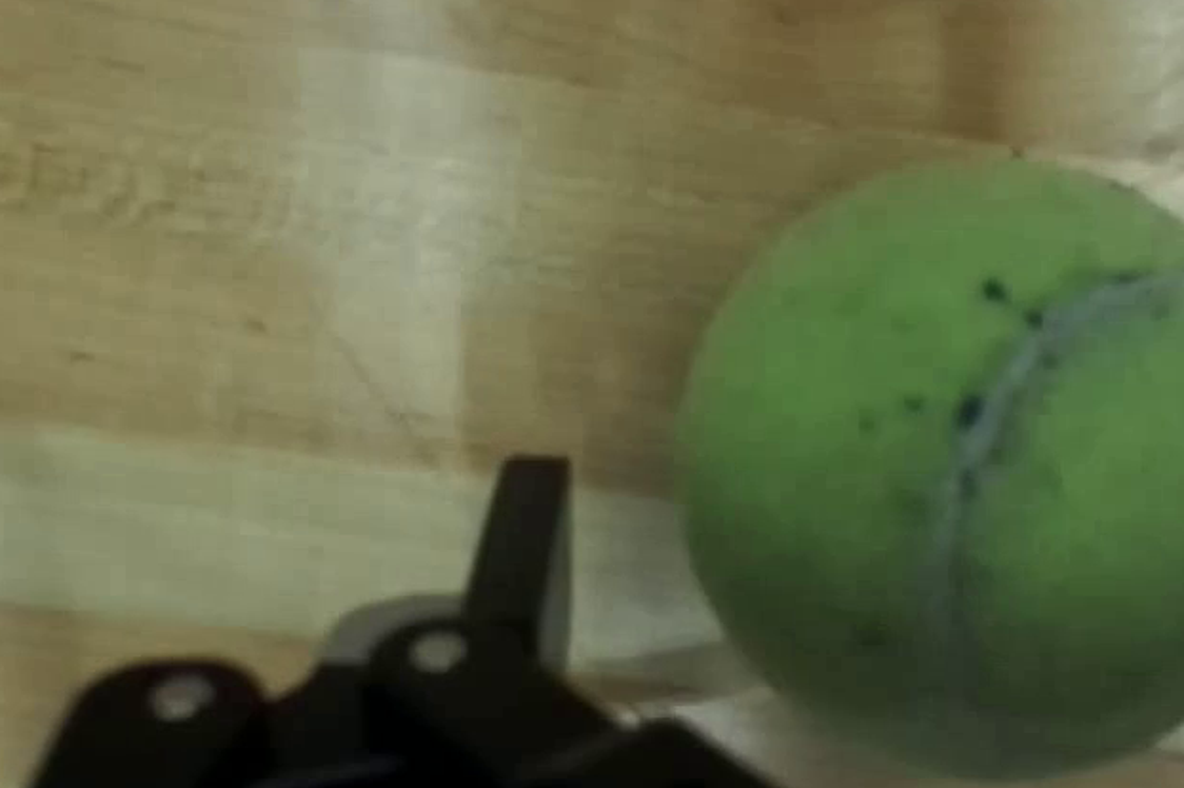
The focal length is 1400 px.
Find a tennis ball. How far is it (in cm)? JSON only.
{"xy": [996, 427], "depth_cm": 13.0}
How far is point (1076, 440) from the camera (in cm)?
13.0
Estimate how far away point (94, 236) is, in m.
0.180
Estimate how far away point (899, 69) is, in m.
0.175
